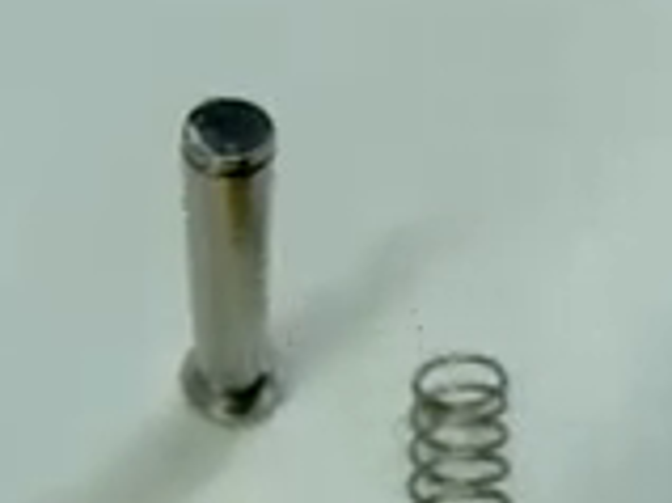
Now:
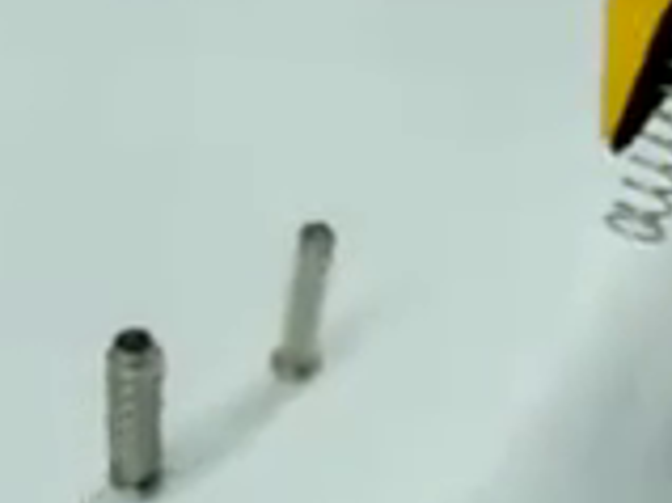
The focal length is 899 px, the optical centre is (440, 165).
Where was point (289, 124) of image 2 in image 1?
out of view
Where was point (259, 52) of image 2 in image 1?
out of view
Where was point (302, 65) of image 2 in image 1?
out of view
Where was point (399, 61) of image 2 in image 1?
out of view
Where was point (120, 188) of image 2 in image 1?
out of view
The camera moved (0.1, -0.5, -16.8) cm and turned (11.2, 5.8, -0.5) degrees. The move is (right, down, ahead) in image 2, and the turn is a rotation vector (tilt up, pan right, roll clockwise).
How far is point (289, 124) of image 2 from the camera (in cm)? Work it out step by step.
Match in image 1: out of view, so can't triangulate
Depth by eye ~ 43.6 cm
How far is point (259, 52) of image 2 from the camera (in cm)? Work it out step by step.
Match in image 1: out of view, so can't triangulate
Depth by eye ~ 49.3 cm
